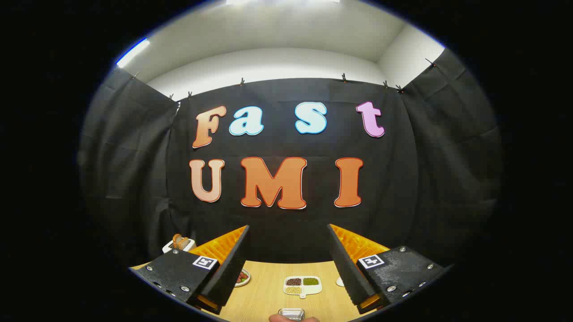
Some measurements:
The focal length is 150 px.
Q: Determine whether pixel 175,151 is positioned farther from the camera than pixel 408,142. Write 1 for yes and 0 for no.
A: 1
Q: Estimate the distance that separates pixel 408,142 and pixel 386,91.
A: 46.0 centimetres
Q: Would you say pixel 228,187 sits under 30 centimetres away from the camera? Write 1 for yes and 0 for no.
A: 0
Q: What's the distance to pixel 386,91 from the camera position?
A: 76.6 centimetres
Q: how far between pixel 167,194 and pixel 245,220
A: 71.4 centimetres
